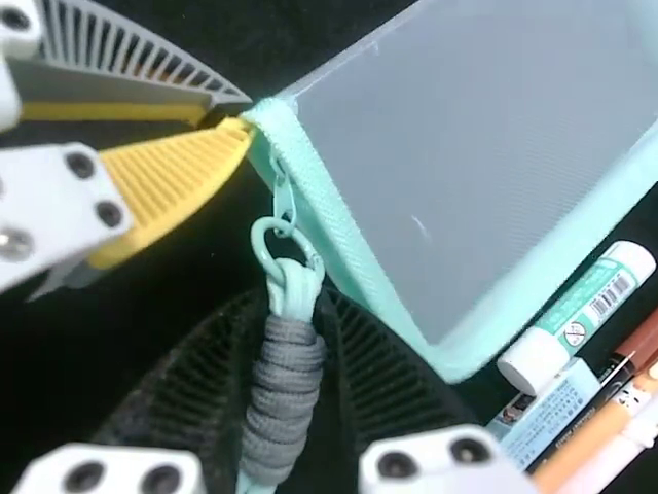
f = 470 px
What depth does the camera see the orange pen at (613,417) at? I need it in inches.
The camera sees the orange pen at (613,417) at a depth of 7.6 in.
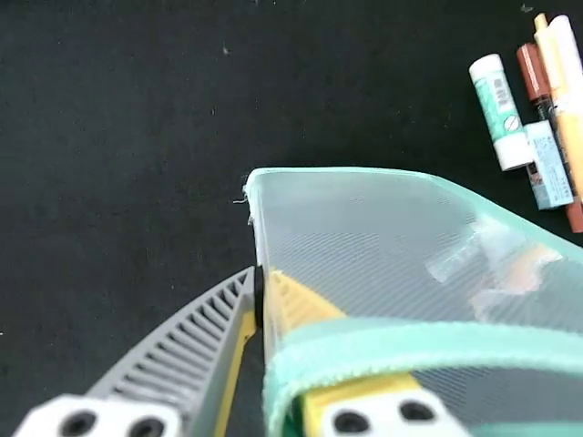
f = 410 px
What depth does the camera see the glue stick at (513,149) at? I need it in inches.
The camera sees the glue stick at (513,149) at a depth of 11.0 in.
